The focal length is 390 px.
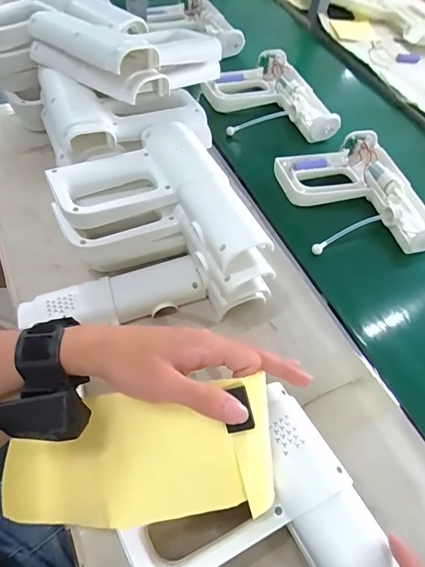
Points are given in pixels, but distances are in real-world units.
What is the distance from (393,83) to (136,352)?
0.805 meters

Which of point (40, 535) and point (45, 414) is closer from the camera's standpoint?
point (45, 414)

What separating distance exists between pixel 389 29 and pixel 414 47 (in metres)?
0.113

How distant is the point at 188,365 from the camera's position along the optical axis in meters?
0.286

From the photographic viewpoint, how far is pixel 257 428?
0.302 metres

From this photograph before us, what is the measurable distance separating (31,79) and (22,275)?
0.304m

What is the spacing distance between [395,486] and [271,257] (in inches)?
10.93

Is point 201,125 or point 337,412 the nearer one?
point 337,412

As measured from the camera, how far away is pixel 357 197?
58.9 cm

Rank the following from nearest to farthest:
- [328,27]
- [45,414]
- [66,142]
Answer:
[45,414], [66,142], [328,27]

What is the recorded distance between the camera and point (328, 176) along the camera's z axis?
614 mm

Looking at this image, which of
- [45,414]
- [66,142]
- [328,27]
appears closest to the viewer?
[45,414]

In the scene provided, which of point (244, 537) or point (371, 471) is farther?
point (371, 471)

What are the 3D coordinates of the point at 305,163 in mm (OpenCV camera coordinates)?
(144, -186, 607)

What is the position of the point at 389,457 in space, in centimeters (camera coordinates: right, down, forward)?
(17.7, 17.4, 39.1)

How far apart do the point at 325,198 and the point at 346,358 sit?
0.249m

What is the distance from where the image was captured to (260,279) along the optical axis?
0.426m

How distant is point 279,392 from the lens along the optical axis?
35.7 cm

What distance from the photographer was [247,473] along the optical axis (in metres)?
0.299

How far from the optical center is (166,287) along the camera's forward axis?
464 millimetres

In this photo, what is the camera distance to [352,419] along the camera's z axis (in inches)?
16.07

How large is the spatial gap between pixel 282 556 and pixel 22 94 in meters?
0.663

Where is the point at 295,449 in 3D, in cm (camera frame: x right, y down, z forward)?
(6.9, 13.8, 32.6)
